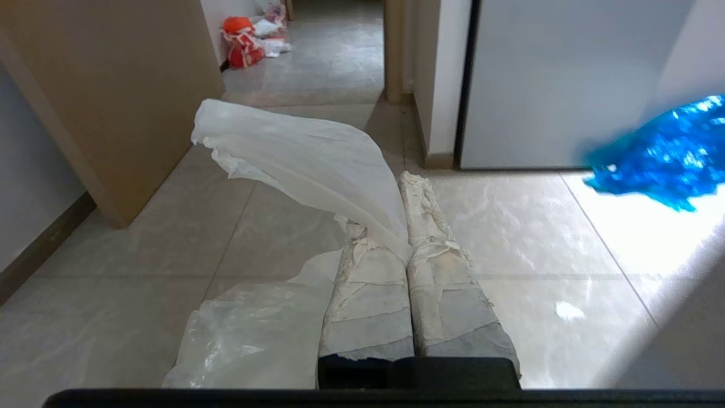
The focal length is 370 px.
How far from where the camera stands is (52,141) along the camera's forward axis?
4.083ft

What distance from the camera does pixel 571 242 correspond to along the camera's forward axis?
45.50 inches

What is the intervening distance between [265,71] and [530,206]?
1985 mm

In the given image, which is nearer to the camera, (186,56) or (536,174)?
(536,174)

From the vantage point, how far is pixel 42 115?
3.329 ft

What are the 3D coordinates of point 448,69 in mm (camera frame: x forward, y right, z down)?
(1254, 293, -472)

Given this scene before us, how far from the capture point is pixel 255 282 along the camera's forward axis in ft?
3.559

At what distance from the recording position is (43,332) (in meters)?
0.984

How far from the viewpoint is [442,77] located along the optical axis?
1.272 meters

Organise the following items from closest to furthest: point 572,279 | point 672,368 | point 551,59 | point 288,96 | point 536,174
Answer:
point 672,368, point 572,279, point 551,59, point 536,174, point 288,96

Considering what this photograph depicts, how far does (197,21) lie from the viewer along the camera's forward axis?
1.840 metres

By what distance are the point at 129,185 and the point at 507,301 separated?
1.312 m

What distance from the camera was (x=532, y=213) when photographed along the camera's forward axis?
1.269m

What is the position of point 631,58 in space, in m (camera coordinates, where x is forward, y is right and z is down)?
(1.176, 0.867, -0.482)

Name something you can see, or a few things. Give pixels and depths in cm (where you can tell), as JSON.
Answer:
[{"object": "wooden door", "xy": [113, 96], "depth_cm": 124.1}, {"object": "trash bag", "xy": [294, 158]}]

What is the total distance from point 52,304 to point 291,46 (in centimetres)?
251.9

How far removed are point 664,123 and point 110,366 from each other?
189.1 cm

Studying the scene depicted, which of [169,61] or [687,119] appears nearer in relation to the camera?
[687,119]
